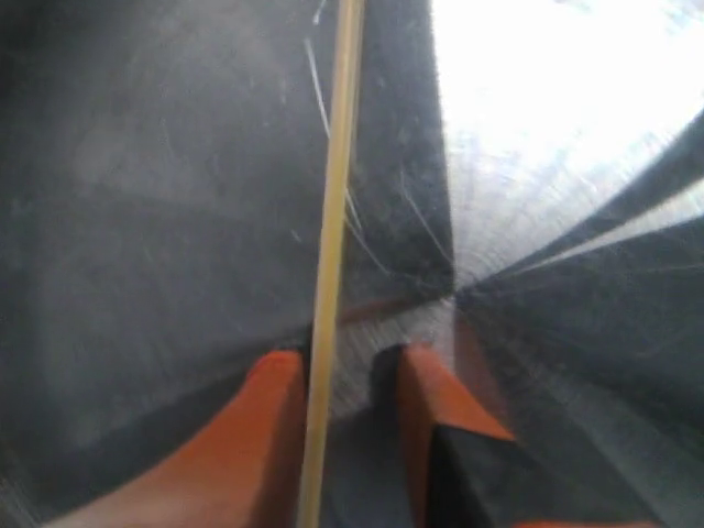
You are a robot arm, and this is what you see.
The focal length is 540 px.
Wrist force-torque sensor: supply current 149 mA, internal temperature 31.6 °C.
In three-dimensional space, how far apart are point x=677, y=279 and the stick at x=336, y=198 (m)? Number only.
0.08
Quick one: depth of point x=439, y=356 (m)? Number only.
0.13
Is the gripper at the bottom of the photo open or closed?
Open
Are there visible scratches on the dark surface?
Yes, there are.
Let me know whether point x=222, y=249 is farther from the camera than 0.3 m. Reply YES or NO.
NO
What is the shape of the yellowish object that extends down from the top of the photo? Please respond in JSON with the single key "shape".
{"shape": "long, thin and straight"}
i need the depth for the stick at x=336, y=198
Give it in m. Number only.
0.13
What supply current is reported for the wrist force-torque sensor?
149 mA
